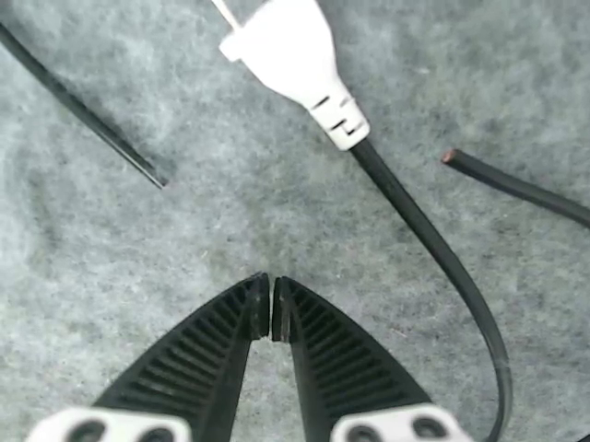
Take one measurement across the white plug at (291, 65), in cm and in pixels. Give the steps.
Real size ≈ 1.9 cm
Edge pixels: (272, 90), (327, 22)
Size in the image = sqrt((327 - 272)^2 + (90 - 22)^2) = 87 px
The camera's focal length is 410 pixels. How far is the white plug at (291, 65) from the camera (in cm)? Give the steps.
Depth = focal length * real size / size in the image = 410 * 1.9 / 87 = 9.0 cm
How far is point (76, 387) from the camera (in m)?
0.139
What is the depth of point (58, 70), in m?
0.104
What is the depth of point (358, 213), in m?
0.117
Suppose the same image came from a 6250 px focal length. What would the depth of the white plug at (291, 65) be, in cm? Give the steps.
Depth = focal length * real size / size in the image = 6250 * 1.9 / 87 = 136.5 cm
